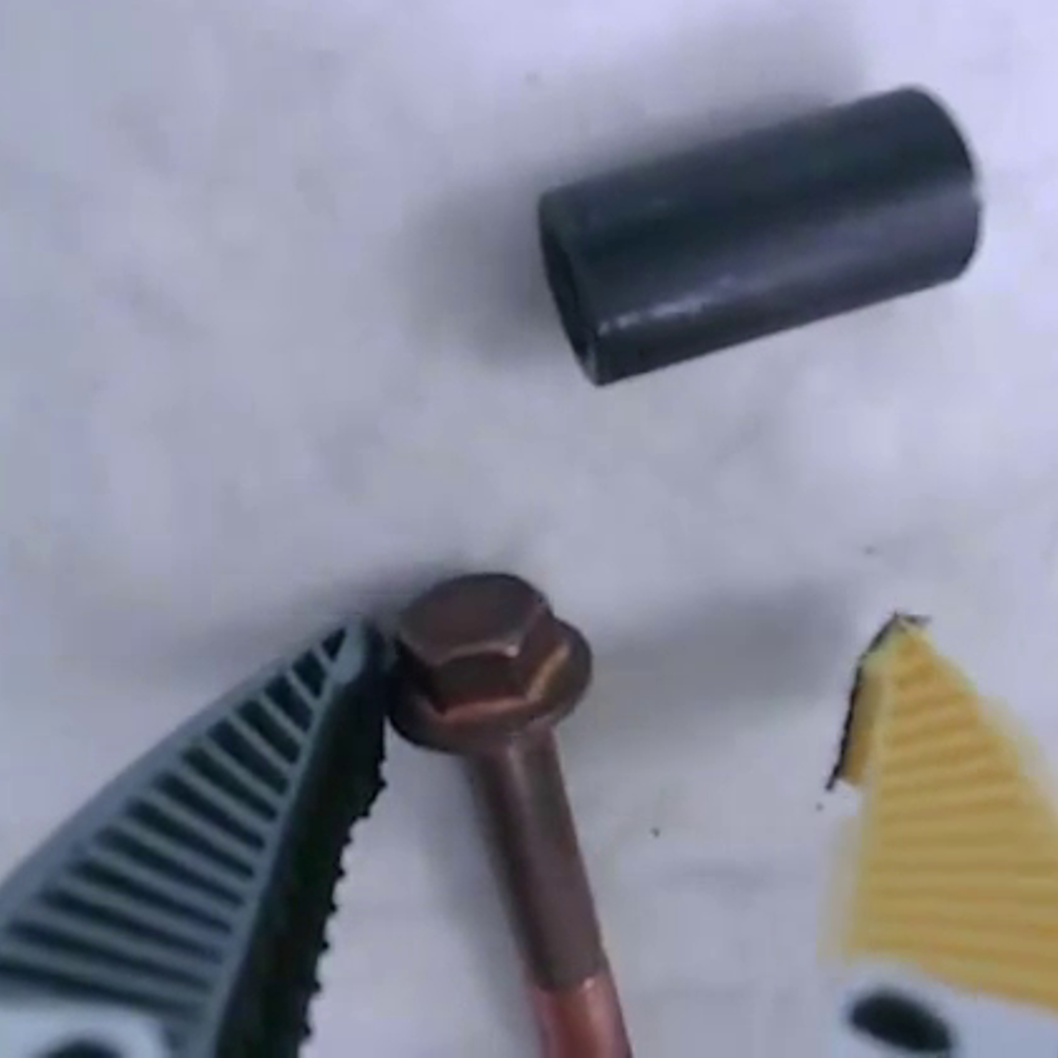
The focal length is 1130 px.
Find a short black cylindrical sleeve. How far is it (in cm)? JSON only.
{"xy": [759, 233], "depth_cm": 10.7}
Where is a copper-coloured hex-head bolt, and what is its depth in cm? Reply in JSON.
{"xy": [497, 671], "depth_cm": 11.9}
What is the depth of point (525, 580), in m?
0.126
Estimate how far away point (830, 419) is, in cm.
13.0
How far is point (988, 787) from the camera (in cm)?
9.5
